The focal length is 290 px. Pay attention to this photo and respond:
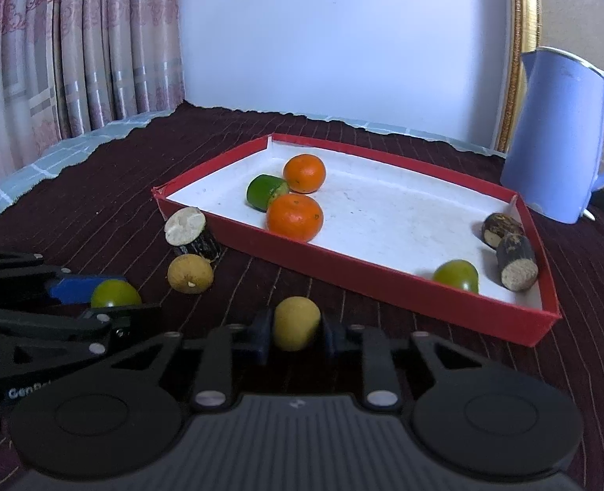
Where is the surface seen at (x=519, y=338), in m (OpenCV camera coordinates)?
(0.143, 0.061, 0.146)

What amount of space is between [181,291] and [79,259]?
12.7cm

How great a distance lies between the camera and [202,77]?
1031mm

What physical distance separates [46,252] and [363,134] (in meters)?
0.51

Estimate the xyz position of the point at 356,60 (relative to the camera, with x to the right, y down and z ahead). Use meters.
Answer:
(0.168, -0.559, 0.755)

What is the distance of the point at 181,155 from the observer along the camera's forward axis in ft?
1.34

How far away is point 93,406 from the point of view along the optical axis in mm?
44

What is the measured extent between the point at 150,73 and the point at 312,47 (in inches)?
28.00

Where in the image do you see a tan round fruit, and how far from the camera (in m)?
[297, 323], 0.128 m

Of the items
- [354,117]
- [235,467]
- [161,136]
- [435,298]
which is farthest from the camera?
[354,117]

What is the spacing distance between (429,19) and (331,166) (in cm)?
66.1

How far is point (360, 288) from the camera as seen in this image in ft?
0.61

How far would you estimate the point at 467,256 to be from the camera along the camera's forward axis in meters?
0.22

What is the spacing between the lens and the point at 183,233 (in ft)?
0.64

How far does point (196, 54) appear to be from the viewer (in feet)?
3.21

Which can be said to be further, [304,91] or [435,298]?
[304,91]

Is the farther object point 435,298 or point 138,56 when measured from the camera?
point 138,56

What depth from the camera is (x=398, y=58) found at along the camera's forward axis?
27.22 inches
